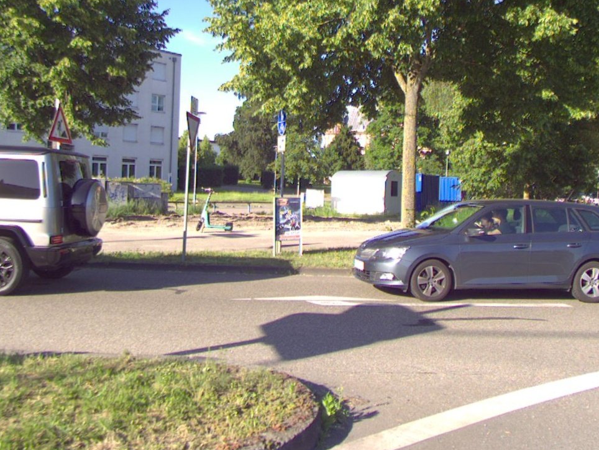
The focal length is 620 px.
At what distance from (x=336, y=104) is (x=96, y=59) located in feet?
24.1

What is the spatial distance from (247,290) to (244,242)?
6448mm

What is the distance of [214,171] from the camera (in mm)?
58591

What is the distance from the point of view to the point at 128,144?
50633mm

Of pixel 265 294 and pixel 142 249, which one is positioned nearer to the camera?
pixel 265 294

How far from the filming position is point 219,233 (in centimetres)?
1694

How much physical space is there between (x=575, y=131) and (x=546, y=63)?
11520 mm

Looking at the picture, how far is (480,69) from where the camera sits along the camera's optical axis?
16.3m

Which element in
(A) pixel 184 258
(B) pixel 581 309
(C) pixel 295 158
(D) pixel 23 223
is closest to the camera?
(D) pixel 23 223

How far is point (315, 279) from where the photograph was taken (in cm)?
1031

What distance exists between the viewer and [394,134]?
78643 millimetres

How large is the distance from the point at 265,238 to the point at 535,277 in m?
8.22

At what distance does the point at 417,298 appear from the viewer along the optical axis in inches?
346

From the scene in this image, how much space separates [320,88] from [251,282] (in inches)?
206

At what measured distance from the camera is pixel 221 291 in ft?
28.4

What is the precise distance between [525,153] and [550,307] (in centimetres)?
1692

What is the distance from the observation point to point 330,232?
18587 millimetres

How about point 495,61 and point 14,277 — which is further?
point 495,61

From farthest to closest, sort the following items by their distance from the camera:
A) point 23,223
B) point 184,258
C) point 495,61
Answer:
point 495,61 > point 184,258 > point 23,223

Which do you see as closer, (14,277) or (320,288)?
(14,277)

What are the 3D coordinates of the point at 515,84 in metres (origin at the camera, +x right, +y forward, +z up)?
(5.13, 15.01, 3.22)

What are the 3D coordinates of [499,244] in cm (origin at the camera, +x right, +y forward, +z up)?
(282, 899, -25)

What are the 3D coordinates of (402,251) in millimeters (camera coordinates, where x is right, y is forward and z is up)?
(1445, 8826, -353)
